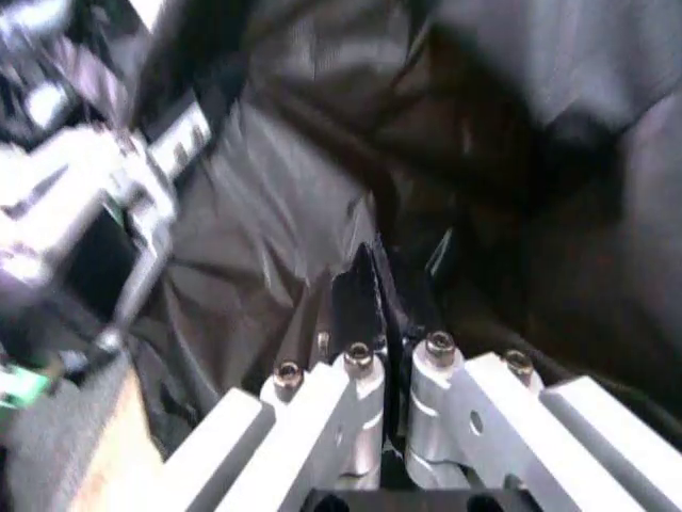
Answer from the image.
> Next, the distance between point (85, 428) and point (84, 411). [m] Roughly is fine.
0.03 m
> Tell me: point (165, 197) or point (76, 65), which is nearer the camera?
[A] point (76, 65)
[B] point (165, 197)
[B] point (165, 197)
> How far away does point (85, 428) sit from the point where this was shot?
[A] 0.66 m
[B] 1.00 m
[A] 0.66 m
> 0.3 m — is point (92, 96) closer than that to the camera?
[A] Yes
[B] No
[B] No
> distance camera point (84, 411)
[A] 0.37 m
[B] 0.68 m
[B] 0.68 m
